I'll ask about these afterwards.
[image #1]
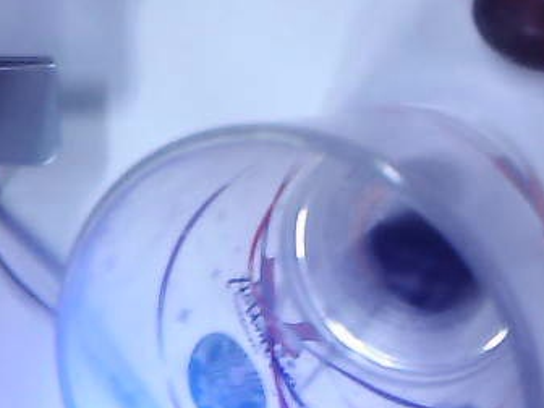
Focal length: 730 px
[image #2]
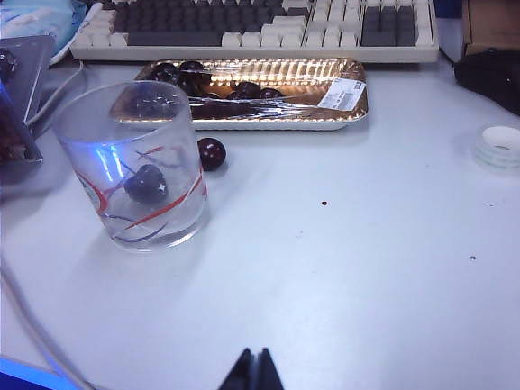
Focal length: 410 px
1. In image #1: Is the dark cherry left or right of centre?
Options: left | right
right
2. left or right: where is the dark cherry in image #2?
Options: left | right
left
